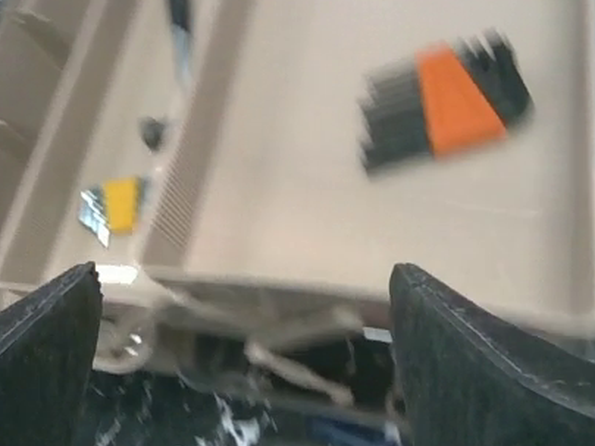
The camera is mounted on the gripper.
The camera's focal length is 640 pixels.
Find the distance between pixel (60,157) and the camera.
385 mm
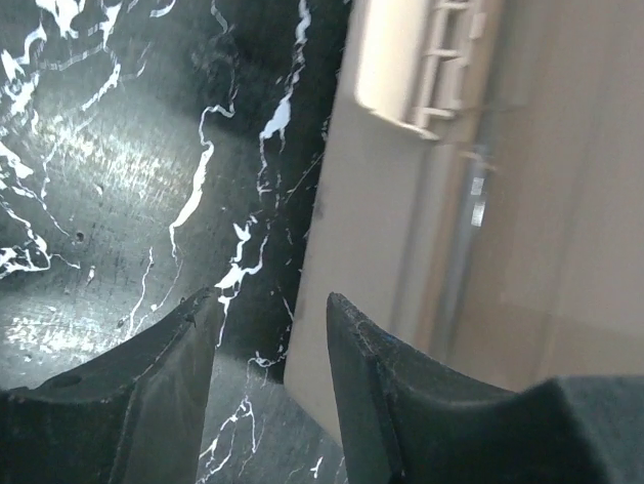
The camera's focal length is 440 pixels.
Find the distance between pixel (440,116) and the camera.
188 mm
